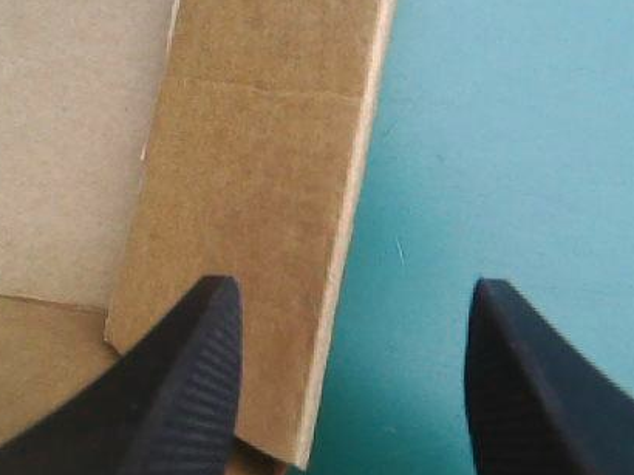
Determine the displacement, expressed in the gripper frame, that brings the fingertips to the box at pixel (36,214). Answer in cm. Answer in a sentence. In the end effector's own frame, reaching the box at pixel (36,214) takes a move of 11.2 centimeters to the left, 5.1 centimeters down and 14.2 centimeters forward.
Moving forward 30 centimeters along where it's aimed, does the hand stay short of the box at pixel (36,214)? No.
